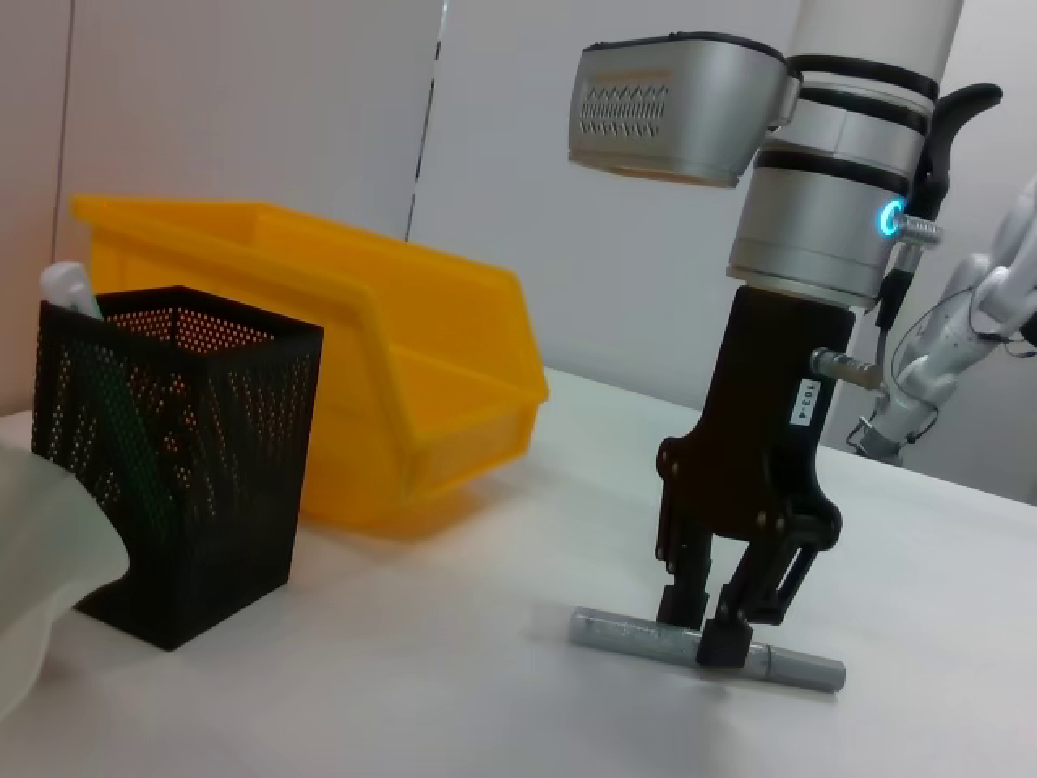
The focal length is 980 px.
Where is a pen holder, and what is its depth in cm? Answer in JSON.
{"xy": [170, 456], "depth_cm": 33.3}
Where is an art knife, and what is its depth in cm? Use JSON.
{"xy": [624, 634], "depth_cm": 40.5}
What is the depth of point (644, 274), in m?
0.84
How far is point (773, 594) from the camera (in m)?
0.37
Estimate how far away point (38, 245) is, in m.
0.52
